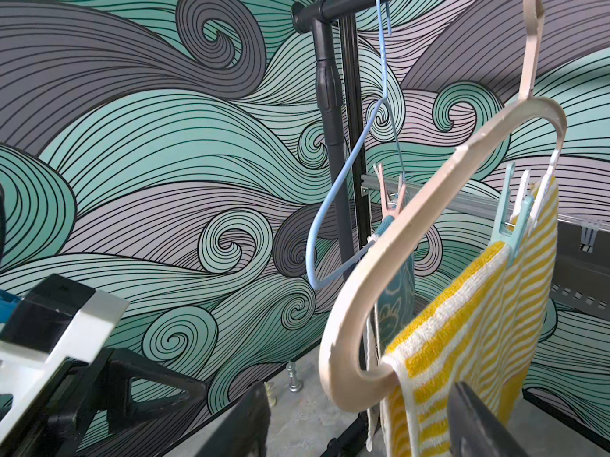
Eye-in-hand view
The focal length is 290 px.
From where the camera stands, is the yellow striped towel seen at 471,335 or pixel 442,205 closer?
Pixel 442,205.
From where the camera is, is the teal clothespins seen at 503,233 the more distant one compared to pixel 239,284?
No.
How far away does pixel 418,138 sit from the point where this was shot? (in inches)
25.4 inches.
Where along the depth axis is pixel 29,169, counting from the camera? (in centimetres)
48.1 centimetres.
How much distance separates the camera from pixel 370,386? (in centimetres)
12.4 centimetres.
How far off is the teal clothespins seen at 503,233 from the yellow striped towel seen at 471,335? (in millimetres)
85 millimetres.
